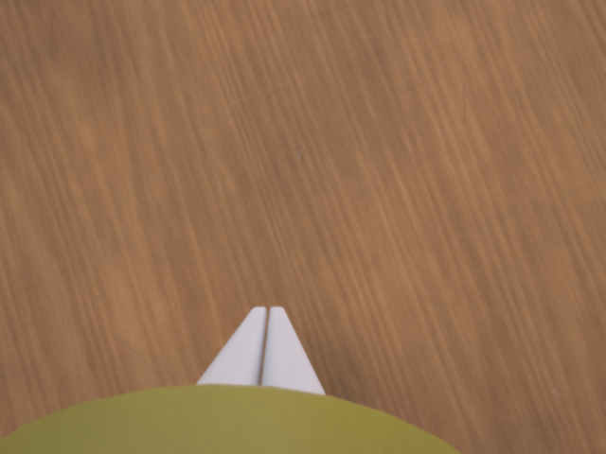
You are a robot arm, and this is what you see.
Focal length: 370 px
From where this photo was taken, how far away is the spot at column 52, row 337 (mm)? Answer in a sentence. The spot at column 52, row 337 has a depth from the camera of 126 millimeters.
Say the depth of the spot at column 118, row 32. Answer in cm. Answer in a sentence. The camera is separated from the spot at column 118, row 32 by 13.3 centimeters.
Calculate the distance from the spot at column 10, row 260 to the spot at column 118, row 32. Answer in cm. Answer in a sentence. The 3D distance between the spot at column 10, row 260 and the spot at column 118, row 32 comes to 9.0 centimeters.
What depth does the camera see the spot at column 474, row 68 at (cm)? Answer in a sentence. The spot at column 474, row 68 has a depth from the camera of 12.5 centimeters.
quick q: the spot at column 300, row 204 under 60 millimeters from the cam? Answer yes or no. No
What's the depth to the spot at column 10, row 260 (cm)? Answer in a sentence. Measured from the camera, the spot at column 10, row 260 is 12.9 centimeters away.
